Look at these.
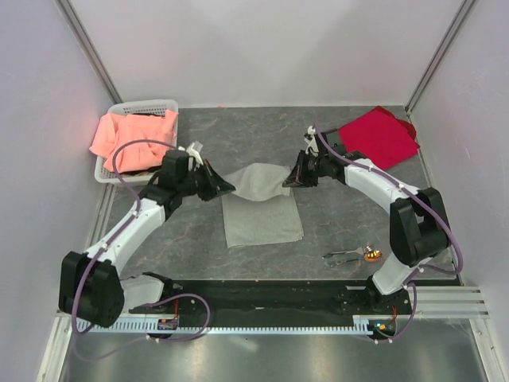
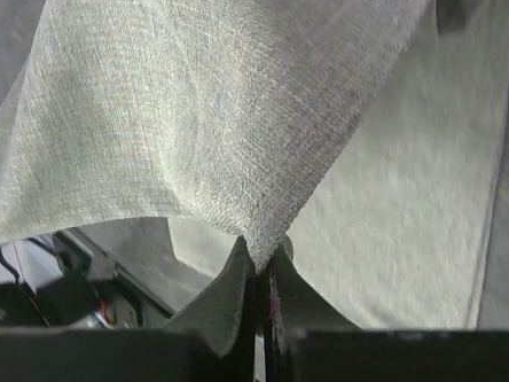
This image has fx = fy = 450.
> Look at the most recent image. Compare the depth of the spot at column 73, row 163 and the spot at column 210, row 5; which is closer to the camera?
the spot at column 210, row 5
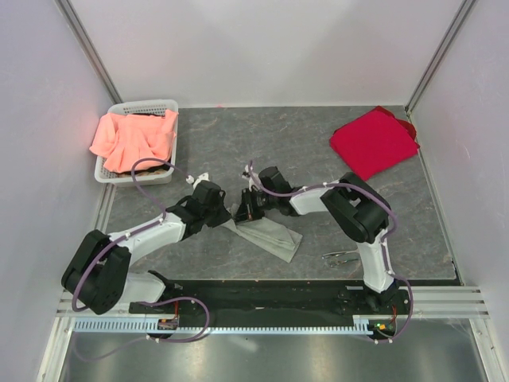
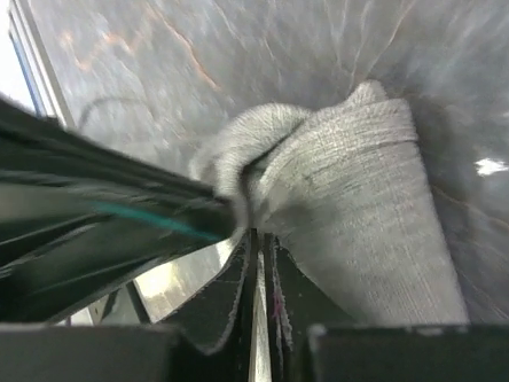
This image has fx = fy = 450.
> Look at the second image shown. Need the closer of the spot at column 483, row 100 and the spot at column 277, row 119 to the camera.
the spot at column 277, row 119
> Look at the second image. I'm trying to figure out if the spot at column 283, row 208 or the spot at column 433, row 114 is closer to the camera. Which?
the spot at column 283, row 208
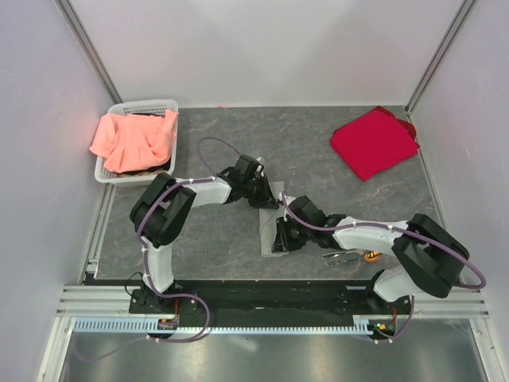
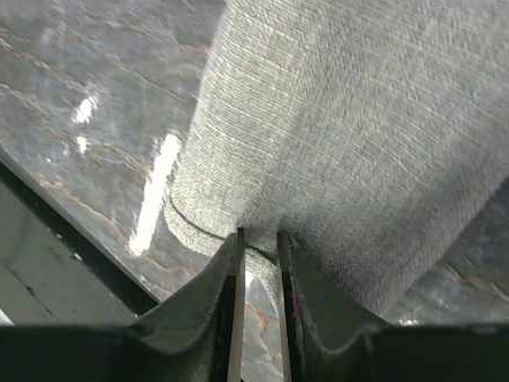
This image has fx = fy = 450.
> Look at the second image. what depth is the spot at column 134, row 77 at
19 centimetres
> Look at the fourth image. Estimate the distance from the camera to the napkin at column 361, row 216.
12 centimetres
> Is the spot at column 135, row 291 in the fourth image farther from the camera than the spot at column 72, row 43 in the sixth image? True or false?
true
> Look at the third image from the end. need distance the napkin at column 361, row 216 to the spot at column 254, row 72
8 centimetres
